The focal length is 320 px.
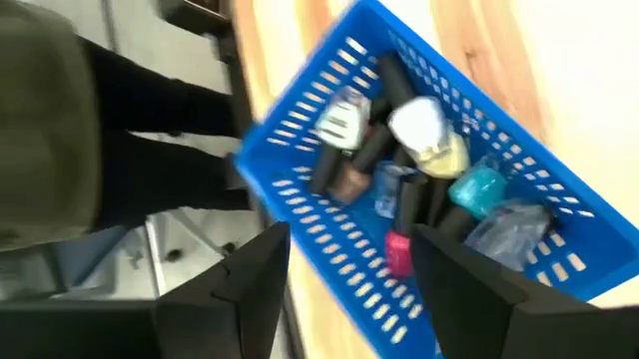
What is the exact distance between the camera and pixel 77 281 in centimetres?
101.1

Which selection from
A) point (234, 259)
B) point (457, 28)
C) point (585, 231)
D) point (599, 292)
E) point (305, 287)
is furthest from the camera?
point (305, 287)

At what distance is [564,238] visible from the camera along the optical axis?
0.146 m

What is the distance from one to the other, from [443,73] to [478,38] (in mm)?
59

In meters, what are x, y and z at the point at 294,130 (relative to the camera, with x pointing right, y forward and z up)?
(-0.015, 0.196, 0.031)

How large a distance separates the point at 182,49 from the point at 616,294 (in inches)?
61.09

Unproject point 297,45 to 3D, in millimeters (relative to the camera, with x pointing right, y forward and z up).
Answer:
(-16, 235, 99)

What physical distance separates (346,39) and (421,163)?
76 mm

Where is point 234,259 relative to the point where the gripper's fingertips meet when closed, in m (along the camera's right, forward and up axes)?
(-0.031, -0.033, 0.000)

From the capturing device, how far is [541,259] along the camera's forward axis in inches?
5.78

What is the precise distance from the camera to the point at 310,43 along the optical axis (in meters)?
0.229

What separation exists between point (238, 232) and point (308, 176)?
1225mm

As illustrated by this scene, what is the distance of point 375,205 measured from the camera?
20.7 cm

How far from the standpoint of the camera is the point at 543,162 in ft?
0.400

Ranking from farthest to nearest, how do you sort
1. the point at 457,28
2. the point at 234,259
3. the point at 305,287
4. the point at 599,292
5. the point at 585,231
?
the point at 305,287
the point at 457,28
the point at 585,231
the point at 599,292
the point at 234,259

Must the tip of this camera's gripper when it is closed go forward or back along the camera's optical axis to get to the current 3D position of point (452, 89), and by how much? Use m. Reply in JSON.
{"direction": "forward", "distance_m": 0.037}

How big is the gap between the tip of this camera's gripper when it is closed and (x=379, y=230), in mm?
105

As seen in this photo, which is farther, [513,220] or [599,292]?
[513,220]

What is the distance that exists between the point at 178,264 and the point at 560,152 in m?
1.687

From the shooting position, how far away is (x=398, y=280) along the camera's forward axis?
0.195m

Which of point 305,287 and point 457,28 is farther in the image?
point 305,287

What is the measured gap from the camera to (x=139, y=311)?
1.38 inches

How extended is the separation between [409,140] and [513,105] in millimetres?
58

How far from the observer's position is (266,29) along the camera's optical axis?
0.815ft

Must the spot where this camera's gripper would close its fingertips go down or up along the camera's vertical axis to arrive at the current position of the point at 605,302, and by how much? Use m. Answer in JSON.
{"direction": "down", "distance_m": 0.041}

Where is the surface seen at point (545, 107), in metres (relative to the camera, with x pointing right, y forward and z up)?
(0.115, 0.161, 0.037)

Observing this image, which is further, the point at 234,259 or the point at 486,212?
the point at 486,212
